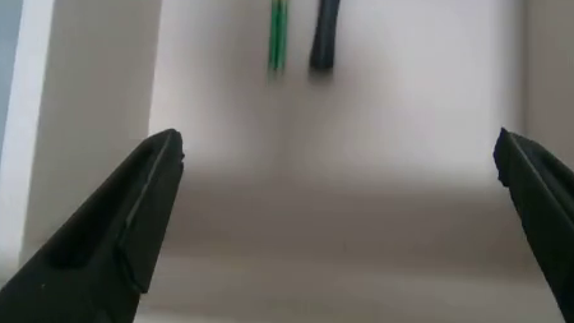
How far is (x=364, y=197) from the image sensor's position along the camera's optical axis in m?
0.369

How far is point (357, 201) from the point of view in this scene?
0.369 m

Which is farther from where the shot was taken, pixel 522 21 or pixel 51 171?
pixel 522 21

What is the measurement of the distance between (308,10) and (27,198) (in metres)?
0.277

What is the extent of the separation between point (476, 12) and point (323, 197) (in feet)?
0.729

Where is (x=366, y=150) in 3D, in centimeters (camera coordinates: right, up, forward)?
(7.2, 1.0, 37.3)

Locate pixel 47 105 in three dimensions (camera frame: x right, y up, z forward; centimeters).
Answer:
(-13.9, 3.3, 25.0)

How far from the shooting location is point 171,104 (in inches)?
15.21

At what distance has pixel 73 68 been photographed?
271 mm

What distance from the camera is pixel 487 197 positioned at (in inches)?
14.13

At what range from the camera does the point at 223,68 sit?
0.389 m

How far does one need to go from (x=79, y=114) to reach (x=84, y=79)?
2.3 cm

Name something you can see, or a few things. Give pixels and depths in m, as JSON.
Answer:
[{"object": "black spoon", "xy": [329, 1], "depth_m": 0.373}]

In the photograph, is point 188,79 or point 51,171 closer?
point 51,171

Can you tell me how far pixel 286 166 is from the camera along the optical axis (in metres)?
0.377

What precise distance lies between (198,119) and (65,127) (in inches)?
5.18

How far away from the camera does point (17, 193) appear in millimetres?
238
